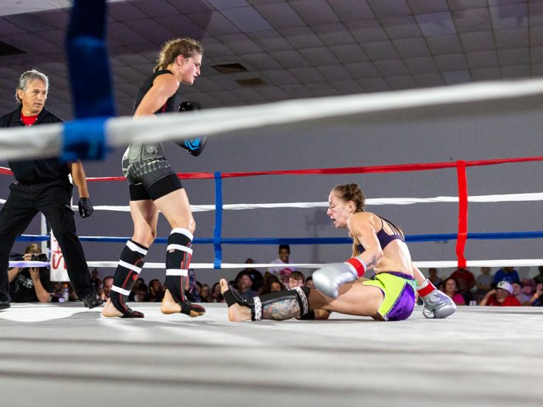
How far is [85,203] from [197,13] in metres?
3.62

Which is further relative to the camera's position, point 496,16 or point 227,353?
point 496,16

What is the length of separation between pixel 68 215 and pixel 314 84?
18.7 ft

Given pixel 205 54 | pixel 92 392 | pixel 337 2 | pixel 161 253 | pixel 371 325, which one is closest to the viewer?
pixel 92 392

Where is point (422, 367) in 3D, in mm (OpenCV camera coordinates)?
(273, 296, 1114)

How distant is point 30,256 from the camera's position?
4.08 metres

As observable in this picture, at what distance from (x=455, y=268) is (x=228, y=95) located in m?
3.70

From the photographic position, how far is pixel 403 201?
3457 millimetres

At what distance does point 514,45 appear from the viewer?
6.60 metres

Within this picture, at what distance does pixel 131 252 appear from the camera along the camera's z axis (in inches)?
94.0

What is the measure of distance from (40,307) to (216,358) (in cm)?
229

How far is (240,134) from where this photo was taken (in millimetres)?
659

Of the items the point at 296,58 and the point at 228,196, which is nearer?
the point at 296,58

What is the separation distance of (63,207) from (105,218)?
7.08 metres

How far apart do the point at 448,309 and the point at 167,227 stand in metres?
7.13

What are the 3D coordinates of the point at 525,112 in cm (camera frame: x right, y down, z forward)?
(24, -9, 59)

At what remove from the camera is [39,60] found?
23.6 feet

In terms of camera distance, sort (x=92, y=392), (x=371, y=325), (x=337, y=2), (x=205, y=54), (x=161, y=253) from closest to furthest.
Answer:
(x=92, y=392) → (x=371, y=325) → (x=337, y=2) → (x=205, y=54) → (x=161, y=253)

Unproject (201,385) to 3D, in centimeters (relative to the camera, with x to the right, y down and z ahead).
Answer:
(-11, 28, 96)

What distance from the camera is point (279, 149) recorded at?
889cm

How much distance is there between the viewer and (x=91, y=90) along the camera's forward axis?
2.43ft

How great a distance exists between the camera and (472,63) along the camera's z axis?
716cm

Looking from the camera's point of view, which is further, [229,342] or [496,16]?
[496,16]
